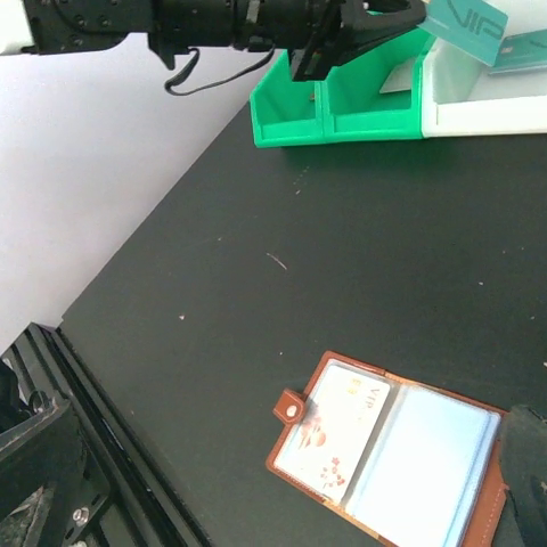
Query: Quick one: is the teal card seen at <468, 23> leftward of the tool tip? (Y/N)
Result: N.
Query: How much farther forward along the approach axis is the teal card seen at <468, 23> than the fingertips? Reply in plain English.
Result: Roughly 346 mm ahead of the tips.
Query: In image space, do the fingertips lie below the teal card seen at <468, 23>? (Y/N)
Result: Y.
